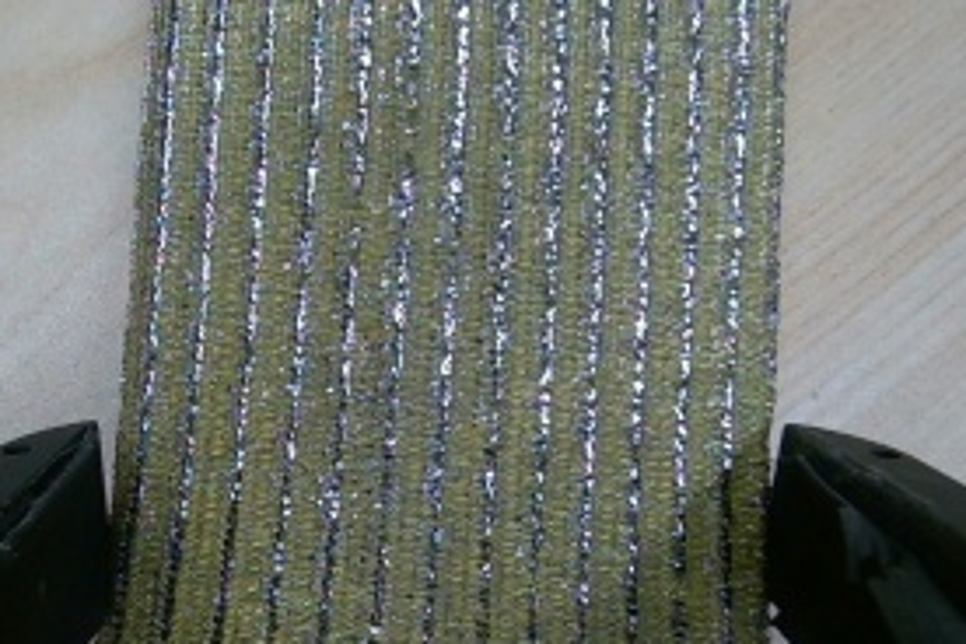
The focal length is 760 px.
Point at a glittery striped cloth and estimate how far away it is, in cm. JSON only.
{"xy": [435, 638], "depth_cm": 8.5}
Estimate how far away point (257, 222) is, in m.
0.093
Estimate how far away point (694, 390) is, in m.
0.089
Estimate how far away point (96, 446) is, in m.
0.085
